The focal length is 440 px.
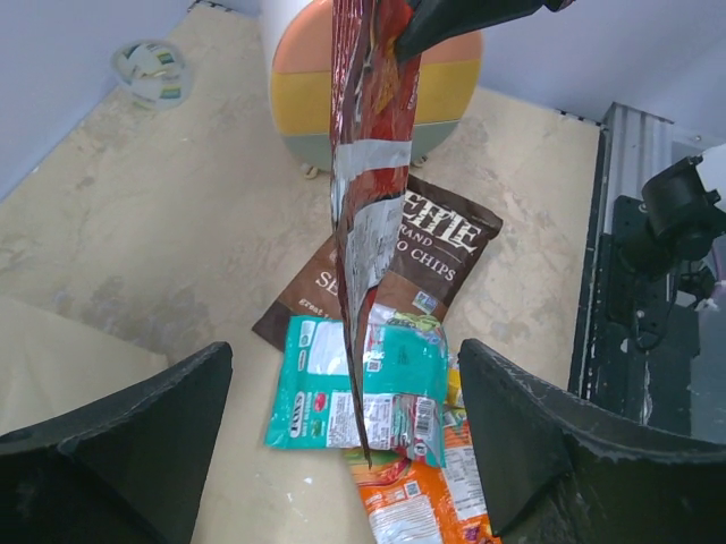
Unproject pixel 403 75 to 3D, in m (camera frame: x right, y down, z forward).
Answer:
(0.017, -0.101, 0.221)

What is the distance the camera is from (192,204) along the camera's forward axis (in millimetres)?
555

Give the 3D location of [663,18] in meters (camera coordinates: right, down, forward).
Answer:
(0.398, -0.348, 0.590)

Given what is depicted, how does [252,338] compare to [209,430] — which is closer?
[209,430]

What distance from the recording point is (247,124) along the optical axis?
0.63 meters

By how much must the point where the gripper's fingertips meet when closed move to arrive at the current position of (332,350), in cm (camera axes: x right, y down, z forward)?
(-2.8, 5.1, 30.0)

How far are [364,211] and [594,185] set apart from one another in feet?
1.75

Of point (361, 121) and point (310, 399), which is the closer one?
point (361, 121)

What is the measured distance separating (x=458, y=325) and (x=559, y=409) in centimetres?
42.9

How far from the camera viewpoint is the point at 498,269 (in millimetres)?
551

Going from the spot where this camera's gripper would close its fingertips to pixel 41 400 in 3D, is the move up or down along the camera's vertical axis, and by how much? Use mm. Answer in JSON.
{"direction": "down", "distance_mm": 47}

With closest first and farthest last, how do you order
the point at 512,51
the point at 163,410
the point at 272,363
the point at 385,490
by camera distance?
1. the point at 163,410
2. the point at 385,490
3. the point at 272,363
4. the point at 512,51

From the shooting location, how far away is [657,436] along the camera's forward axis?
0.227ft

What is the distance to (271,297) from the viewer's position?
0.51 meters

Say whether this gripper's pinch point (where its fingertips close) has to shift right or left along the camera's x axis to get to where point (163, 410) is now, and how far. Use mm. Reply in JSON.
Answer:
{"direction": "left", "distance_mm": 37}

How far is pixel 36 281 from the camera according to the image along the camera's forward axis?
488 mm

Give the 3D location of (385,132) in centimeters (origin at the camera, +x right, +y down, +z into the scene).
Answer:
(0.8, -7.4, 22.6)

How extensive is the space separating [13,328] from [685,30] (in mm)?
809

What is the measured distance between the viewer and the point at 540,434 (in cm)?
8.1

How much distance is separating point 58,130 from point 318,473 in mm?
557

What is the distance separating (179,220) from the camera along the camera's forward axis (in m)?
0.54

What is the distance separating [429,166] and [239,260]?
0.29 meters

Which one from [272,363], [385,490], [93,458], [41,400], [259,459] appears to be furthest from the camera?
[272,363]

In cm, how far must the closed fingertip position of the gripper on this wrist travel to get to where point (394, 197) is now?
14.5

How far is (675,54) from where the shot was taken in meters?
0.62

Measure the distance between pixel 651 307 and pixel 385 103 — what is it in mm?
478

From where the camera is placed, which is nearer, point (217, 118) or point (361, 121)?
point (361, 121)
